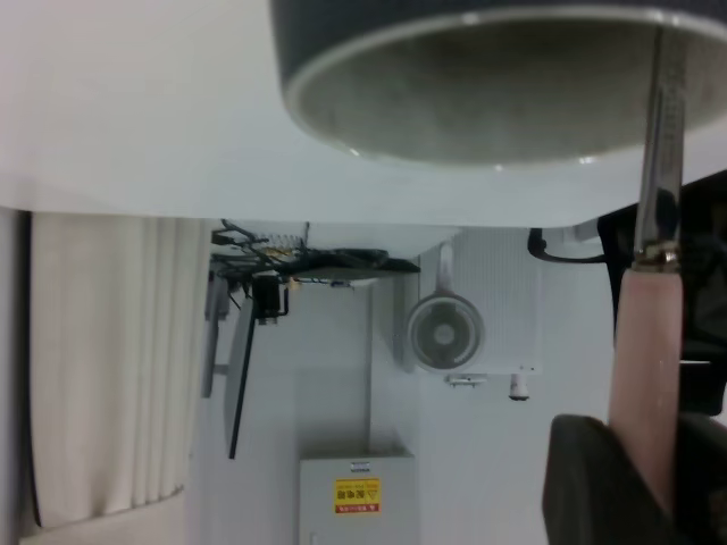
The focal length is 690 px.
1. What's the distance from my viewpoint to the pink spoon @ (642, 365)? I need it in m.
It's roughly 0.12 metres from the lens.
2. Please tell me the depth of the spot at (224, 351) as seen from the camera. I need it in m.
The spot at (224, 351) sits about 2.28 metres away.
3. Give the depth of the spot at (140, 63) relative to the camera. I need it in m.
The depth is 0.34 metres.
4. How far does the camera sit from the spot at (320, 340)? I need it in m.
3.02 metres or so.
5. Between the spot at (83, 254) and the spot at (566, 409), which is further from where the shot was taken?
Probably the spot at (566, 409).
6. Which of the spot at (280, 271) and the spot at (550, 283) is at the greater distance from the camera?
It would be the spot at (550, 283).
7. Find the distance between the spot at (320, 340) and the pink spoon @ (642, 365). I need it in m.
I get 2.92 metres.
